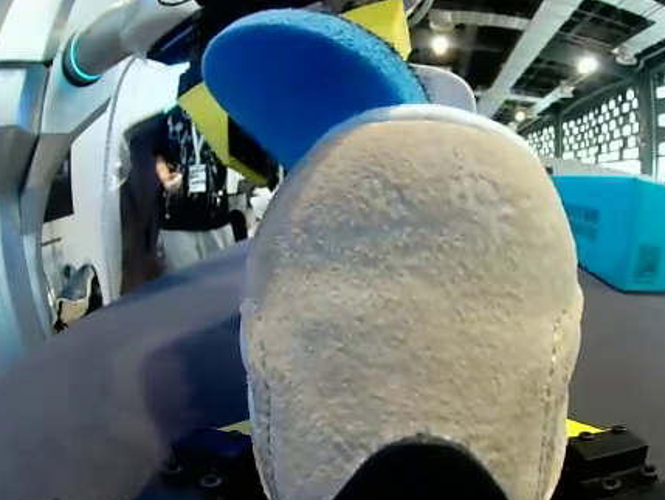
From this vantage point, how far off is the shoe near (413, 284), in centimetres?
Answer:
5.1cm
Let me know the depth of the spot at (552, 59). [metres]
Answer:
4.410m
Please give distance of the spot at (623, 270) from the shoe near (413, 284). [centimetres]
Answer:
38.7cm
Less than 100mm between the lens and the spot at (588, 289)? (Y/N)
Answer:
N
